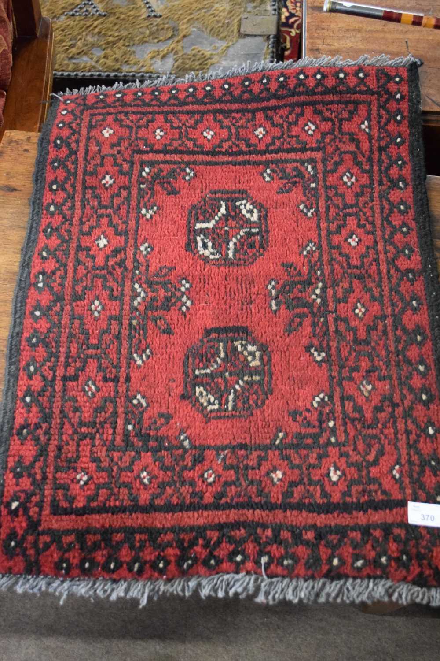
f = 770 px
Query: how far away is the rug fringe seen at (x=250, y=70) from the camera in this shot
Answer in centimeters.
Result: about 151.6cm
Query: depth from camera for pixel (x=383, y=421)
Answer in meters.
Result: about 1.336m
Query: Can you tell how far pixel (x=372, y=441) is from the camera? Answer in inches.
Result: about 52.2in
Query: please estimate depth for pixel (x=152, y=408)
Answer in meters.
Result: about 1.356m
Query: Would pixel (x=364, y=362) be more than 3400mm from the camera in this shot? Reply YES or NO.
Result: NO
